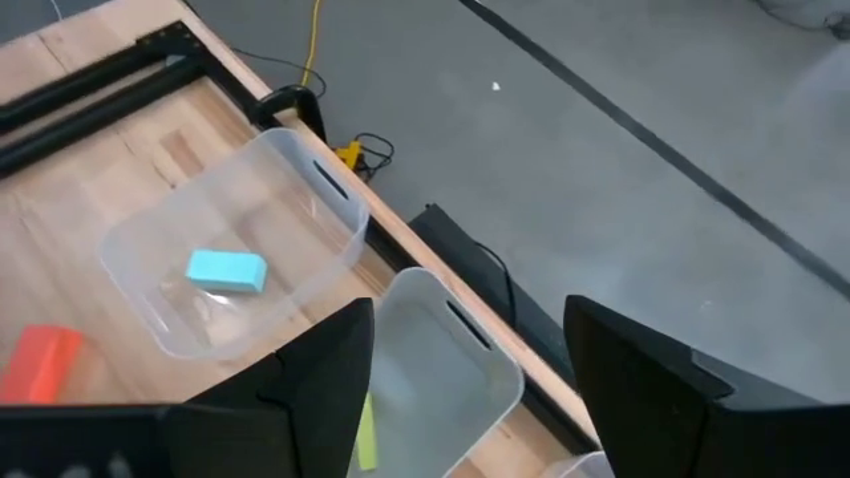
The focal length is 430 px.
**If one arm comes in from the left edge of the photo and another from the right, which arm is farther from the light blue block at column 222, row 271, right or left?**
Right

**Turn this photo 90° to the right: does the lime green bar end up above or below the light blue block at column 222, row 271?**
Below

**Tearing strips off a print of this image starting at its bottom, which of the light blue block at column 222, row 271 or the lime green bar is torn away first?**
The lime green bar

